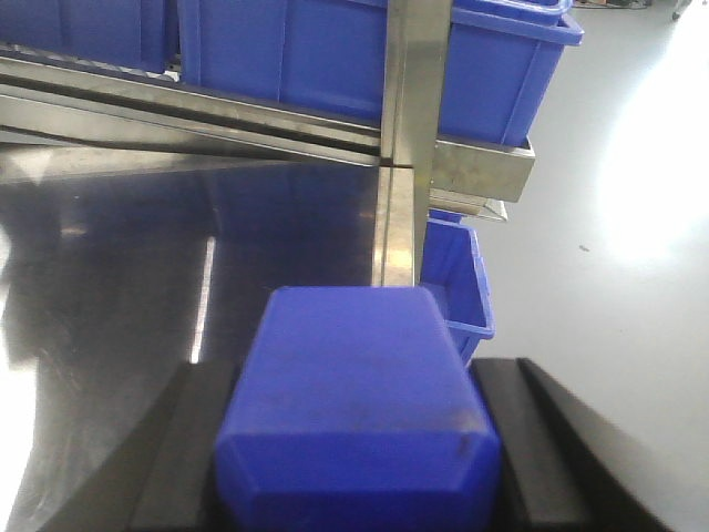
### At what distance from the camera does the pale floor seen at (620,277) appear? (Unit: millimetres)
1682 millimetres

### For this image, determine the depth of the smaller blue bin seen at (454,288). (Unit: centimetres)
114.2 centimetres

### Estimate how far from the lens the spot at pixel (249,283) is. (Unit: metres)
0.475 metres

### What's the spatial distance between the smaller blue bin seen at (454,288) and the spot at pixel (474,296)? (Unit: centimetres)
10.0 centimetres

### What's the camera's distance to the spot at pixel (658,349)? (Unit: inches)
57.5 inches

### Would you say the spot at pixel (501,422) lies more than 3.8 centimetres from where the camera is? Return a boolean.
True

